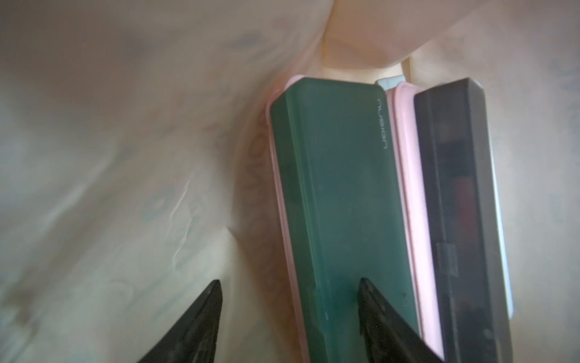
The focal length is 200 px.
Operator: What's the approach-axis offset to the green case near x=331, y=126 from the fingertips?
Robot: Around 41 millimetres forward.
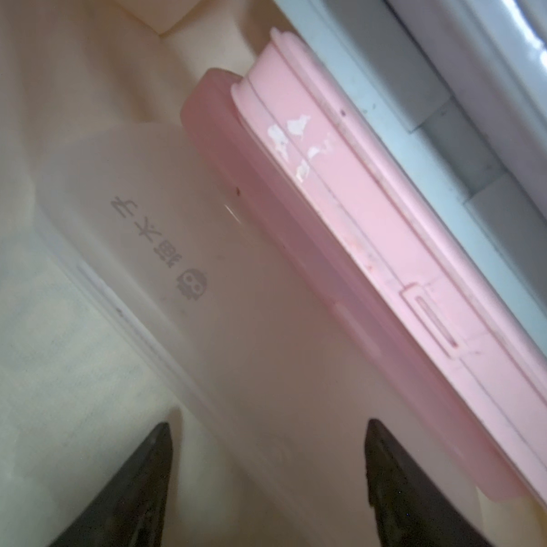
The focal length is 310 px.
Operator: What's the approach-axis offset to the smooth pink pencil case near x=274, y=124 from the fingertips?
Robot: Around 45 millimetres forward.
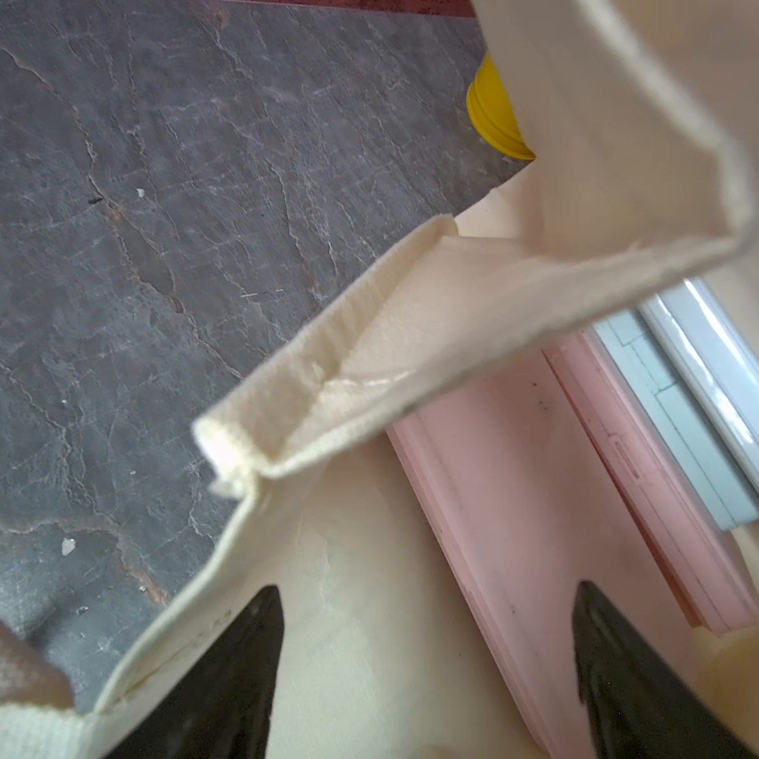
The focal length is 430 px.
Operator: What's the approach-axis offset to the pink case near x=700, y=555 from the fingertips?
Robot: Around 111 millimetres forward.
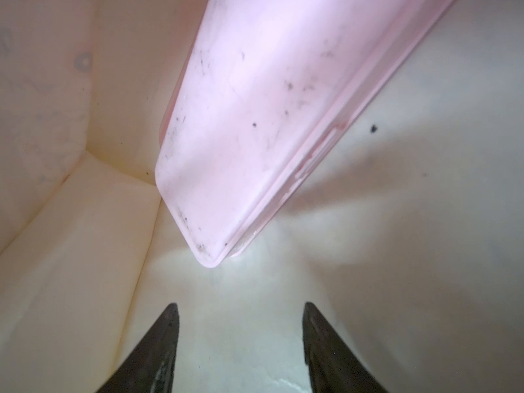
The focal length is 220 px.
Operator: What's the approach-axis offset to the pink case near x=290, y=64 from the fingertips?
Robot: Around 37 millimetres forward.
